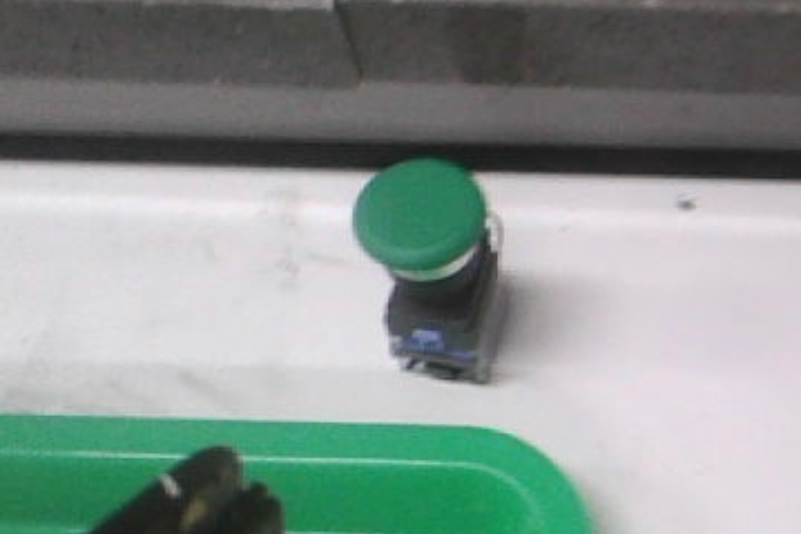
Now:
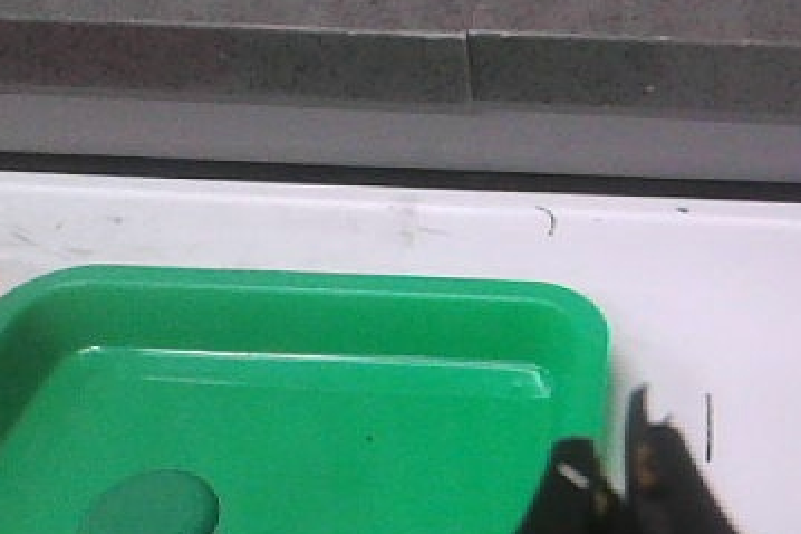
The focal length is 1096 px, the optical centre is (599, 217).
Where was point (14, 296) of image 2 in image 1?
out of view
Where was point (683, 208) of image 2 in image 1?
[687, 202]
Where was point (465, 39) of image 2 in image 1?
[333, 7]
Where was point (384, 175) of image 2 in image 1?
[253, 151]
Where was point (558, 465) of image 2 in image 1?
on the gripper
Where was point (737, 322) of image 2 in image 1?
[765, 438]
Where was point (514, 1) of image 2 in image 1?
out of view
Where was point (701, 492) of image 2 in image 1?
on the gripper
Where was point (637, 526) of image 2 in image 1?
on the gripper
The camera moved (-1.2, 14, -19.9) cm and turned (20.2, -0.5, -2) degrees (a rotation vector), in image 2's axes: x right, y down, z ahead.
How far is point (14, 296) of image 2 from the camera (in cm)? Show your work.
In image 1: out of view, so can't triangulate
Depth by eye ≈ 47.2 cm
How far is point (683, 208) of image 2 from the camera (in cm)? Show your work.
In image 1: (687, 202)
Lens distortion: small
Corrected for the turn = (687, 202) rotated by (-20.2, 0.5, 2) degrees = (696, 607)
Shift in y = 607 − 208 = 399 px
Pixels from centre = 607 − 217 = 390 px
Depth = (focal length × move down − pixels from centre × move ahead) / shift = (1096 × 14 − 390 × (-19.9)) / 399 = (15344 − (-7761)) / 399 = 23105 / 399 = 57.9 cm
